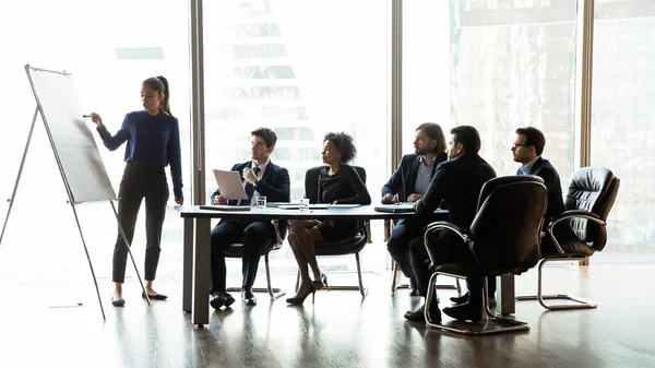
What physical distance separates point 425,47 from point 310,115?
1225mm

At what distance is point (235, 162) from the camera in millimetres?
7508

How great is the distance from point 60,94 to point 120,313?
5.07 ft

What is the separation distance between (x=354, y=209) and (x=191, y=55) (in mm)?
2517

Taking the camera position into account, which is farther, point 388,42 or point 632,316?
point 388,42

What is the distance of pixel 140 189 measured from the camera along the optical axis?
20.6 feet

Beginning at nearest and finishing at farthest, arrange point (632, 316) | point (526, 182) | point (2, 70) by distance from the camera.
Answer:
point (526, 182), point (632, 316), point (2, 70)

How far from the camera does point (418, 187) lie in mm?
6391

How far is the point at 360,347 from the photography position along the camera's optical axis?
4672 millimetres

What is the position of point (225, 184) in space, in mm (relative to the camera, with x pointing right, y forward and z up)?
(-681, 5742, 0)

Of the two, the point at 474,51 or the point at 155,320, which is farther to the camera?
the point at 474,51

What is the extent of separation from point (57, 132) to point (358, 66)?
10.1 feet

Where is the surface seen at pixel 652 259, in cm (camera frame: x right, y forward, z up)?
(319, 845, -74)

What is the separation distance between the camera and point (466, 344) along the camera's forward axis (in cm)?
477

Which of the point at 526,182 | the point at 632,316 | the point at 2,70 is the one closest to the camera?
the point at 526,182

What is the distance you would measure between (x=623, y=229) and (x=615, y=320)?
9.94ft

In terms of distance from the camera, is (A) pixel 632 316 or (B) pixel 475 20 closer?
(A) pixel 632 316

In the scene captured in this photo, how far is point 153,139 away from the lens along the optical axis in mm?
6316

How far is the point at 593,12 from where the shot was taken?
26.5ft

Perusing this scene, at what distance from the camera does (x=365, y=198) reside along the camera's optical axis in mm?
6250

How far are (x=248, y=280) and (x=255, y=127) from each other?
1.89m

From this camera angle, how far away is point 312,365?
426 centimetres

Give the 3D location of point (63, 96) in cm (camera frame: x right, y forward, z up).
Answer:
(-181, 589, 60)
